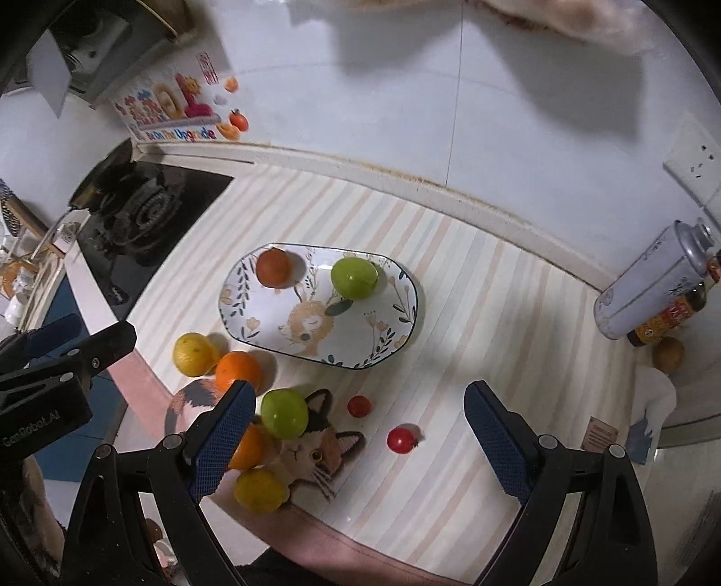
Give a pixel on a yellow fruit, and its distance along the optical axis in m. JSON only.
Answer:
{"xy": [194, 354], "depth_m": 0.314}

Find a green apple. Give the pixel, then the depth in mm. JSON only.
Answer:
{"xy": [355, 277], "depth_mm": 331}

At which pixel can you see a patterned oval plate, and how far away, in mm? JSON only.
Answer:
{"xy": [253, 325], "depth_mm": 369}

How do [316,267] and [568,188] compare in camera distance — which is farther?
[316,267]

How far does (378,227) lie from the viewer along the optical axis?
0.425 m

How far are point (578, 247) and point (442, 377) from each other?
292mm

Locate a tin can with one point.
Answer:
(649, 284)

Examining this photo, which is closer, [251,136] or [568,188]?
[568,188]

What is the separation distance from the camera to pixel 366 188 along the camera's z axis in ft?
1.527

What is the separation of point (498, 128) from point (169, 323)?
57.1cm

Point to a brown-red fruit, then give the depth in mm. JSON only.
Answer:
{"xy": [274, 267], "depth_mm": 352}

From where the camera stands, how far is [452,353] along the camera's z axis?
0.334 m

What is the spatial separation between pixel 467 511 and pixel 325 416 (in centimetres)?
21.7

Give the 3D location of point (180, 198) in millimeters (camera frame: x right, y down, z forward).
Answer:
(-430, -262, 534)

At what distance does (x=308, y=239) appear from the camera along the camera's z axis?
1.415 feet

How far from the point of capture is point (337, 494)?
277 mm

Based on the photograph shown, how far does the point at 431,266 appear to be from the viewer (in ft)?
1.273

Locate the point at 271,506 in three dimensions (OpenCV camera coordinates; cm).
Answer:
(-9.9, 22.4, 24.3)

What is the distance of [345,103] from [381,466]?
49.1cm

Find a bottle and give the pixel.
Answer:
(672, 316)

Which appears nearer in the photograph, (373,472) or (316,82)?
(373,472)

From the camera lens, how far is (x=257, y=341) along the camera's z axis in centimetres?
34.5

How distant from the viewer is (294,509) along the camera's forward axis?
0.271 meters
